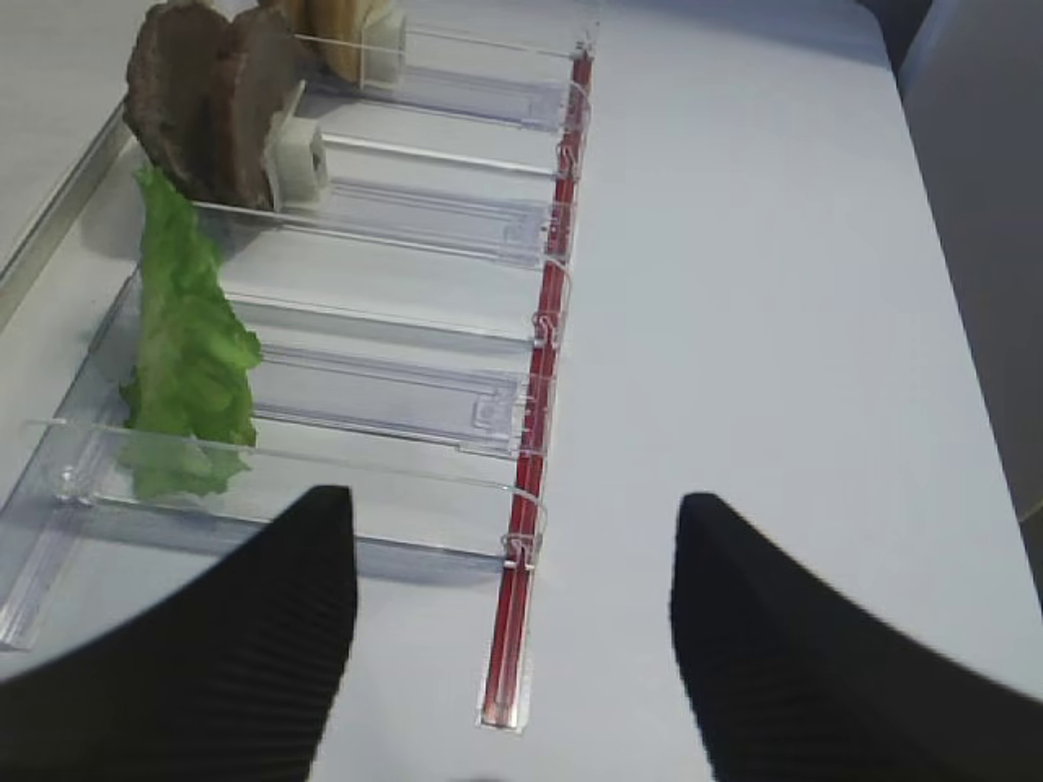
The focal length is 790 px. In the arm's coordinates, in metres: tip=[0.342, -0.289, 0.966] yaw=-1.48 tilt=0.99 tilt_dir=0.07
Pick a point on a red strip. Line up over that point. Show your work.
Red strip: pixel (538, 424)
Where the gripper would land: (501, 742)
Error right in the image ~ 0.013 m
Error up in the image ~ 0.119 m
Image right, in the arm's axes = (cos(yaw), sin(yaw)) = (cos(-1.48), sin(-1.48)) = (0.091, -0.996)
Image up, in the arm's axes = (-sin(yaw), cos(yaw)) = (0.996, 0.091)
Move = error right * image right + error up * image up = 0.013 * (0.091, -0.996) + 0.119 * (0.996, 0.091) = (0.120, -0.002) m
New position = tip + move = (0.342, -0.289) + (0.120, -0.002) = (0.462, -0.291) m
Length of the move = sqrt(0.120**2 + (-0.002)**2) = 0.120 m
Already lined up (within 0.02 m)? 0.120 >= 0.02, so no
